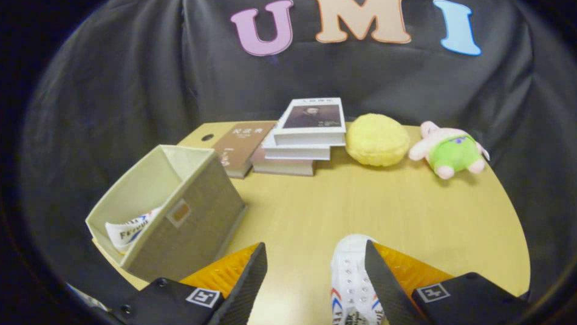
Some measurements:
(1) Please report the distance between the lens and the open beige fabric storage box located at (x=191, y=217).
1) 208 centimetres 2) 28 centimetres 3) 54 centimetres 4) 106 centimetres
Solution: 2) 28 centimetres
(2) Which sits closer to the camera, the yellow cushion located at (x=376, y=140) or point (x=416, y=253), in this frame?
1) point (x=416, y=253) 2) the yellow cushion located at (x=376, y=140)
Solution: 1) point (x=416, y=253)
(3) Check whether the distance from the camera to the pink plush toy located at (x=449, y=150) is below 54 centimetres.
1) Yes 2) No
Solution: 1) Yes
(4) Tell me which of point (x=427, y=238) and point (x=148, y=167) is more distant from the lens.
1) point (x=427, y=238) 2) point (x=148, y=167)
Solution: 2) point (x=148, y=167)
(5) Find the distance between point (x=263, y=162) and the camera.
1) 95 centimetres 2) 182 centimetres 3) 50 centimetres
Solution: 3) 50 centimetres
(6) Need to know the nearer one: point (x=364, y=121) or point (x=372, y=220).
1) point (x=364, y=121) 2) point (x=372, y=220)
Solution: 2) point (x=372, y=220)
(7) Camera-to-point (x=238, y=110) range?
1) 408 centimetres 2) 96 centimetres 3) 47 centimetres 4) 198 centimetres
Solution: 2) 96 centimetres
